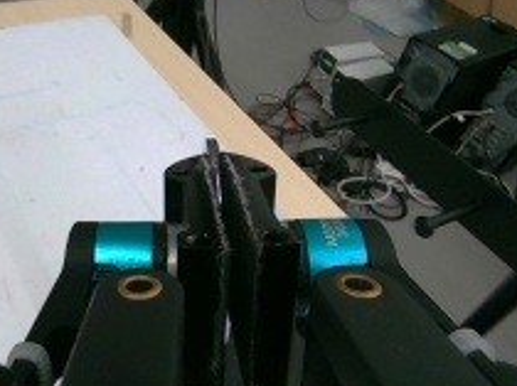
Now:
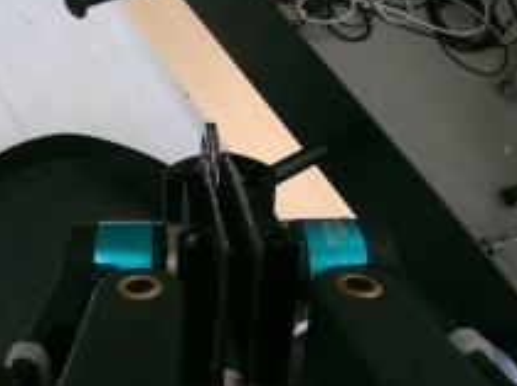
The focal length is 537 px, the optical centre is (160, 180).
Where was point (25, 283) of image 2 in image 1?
hidden
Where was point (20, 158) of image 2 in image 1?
hidden
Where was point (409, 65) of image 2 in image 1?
[447, 242]
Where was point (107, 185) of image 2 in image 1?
hidden
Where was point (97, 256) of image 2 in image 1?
on the gripper
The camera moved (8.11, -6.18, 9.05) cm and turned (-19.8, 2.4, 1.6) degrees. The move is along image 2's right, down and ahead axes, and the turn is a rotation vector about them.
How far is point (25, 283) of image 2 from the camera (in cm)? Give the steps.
Same point in image 1: hidden, so can't triangulate
Depth by eye ≈ 28.6 cm
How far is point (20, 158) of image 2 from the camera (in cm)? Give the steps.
Same point in image 1: hidden, so can't triangulate
Depth by eye ≈ 29.7 cm
